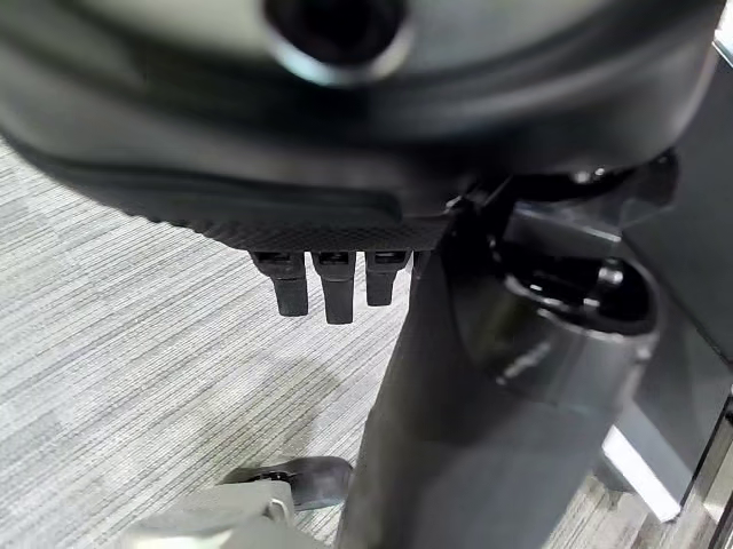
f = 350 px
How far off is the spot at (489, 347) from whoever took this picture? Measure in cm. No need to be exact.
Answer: Approx. 6 centimeters.
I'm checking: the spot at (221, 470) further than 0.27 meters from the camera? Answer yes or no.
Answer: Yes.
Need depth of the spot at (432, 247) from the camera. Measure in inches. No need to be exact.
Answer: Approx. 4 inches.
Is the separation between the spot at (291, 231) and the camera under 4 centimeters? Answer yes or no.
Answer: No.
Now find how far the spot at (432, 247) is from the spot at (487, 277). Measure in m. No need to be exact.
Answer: Approx. 0.03 meters.
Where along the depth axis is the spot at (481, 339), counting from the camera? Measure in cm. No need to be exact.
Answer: Approx. 6 centimeters.
